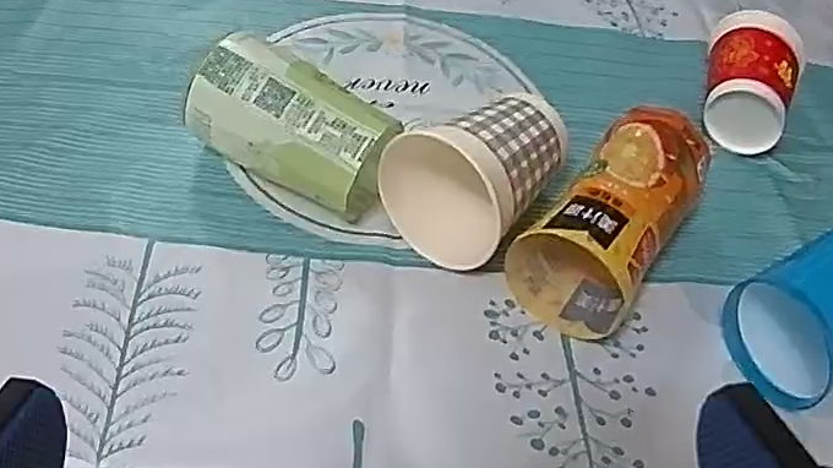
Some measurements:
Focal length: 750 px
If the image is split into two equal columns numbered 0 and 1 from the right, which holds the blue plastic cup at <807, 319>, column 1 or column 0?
Column 0
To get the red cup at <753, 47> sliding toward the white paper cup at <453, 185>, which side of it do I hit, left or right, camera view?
Right
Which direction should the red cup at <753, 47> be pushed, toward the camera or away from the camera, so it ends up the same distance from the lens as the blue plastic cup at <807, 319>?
Toward the camera
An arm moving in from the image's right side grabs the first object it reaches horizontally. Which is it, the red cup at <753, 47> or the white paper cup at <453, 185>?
The red cup
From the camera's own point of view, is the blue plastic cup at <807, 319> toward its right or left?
Right
